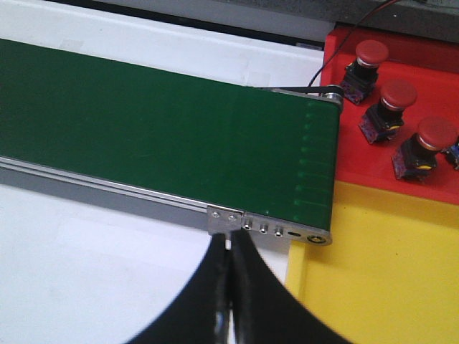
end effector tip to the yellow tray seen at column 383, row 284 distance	29.0cm
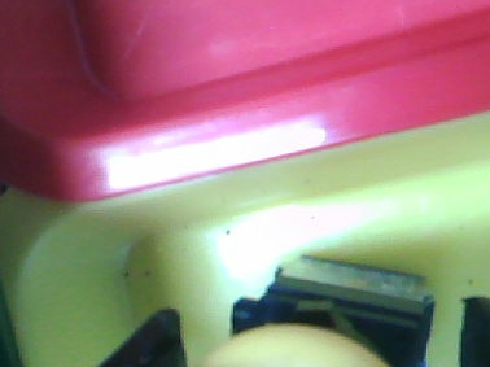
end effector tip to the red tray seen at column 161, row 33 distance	9.7cm
